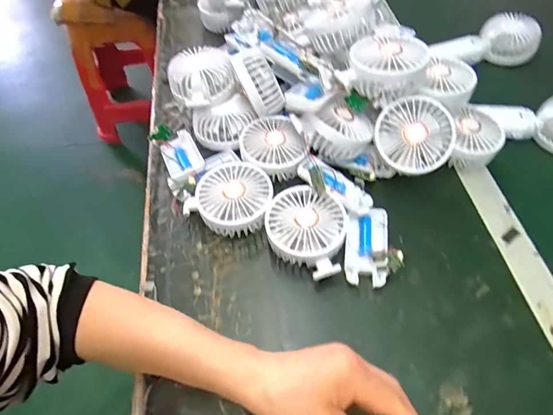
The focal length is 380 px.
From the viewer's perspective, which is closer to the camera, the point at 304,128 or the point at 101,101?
the point at 304,128

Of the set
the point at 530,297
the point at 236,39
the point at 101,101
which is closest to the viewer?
the point at 530,297

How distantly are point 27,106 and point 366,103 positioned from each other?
194.3 centimetres

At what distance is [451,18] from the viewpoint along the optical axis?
142.2 cm

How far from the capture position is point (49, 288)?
0.996 feet

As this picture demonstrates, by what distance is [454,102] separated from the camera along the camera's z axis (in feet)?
1.528

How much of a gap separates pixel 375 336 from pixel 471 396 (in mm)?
95

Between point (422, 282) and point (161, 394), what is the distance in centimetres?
28.5

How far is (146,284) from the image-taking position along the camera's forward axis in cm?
42.0

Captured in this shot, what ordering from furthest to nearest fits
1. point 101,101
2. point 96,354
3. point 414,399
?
point 101,101, point 414,399, point 96,354

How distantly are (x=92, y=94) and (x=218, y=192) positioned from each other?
1.200 metres

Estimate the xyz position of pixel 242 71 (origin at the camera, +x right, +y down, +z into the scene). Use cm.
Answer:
(-4.2, -16.9, 47.3)

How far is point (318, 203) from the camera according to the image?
41.9 centimetres

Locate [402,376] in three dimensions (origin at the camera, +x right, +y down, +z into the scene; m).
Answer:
(0.118, 0.158, 0.356)

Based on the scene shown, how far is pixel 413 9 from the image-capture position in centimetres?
132.0

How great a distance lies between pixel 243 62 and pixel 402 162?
8.99 inches

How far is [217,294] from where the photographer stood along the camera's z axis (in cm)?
40.9

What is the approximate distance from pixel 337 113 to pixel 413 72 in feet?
0.306

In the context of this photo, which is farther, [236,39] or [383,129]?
[236,39]

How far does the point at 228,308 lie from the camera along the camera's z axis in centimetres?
40.1

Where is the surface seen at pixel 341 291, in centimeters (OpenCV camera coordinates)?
(6.9, 8.9, 40.5)

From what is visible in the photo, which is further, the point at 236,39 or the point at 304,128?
the point at 236,39

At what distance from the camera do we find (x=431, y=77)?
0.453m
